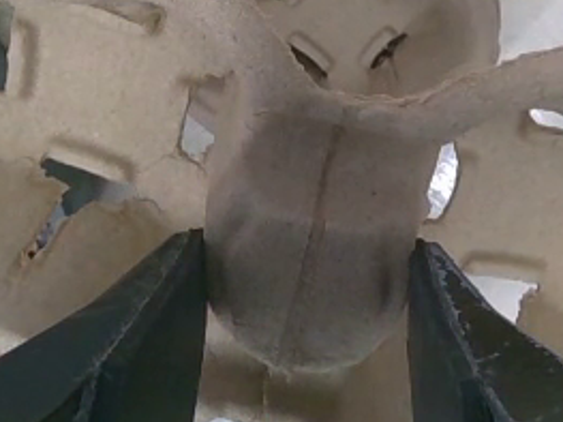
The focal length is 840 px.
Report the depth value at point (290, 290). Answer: 14.3 cm or so.
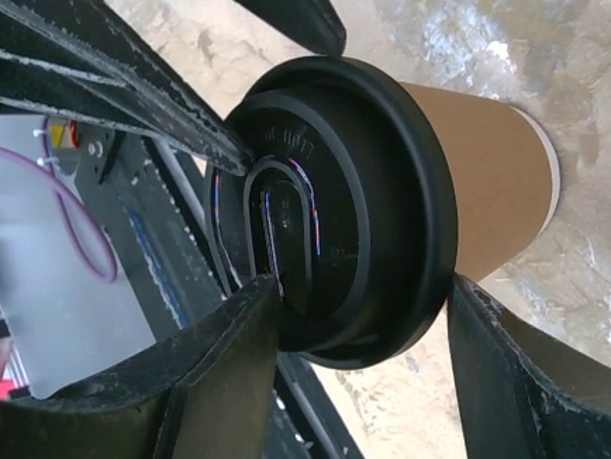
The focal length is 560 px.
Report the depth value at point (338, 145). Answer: 13.0 cm or so.
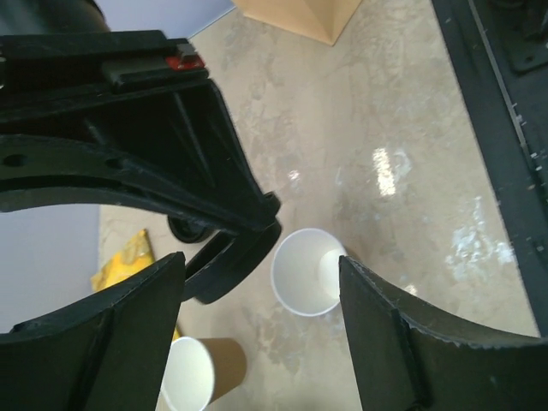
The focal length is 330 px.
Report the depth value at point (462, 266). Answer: 34.7 cm or so.
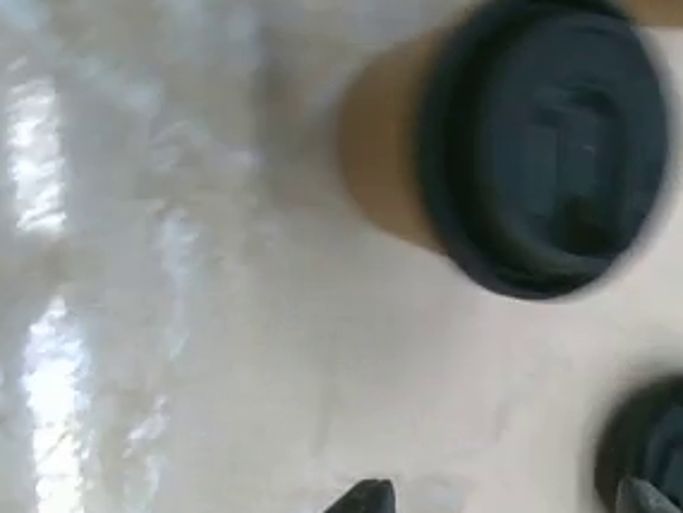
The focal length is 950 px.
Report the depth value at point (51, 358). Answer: 30.7 cm or so.
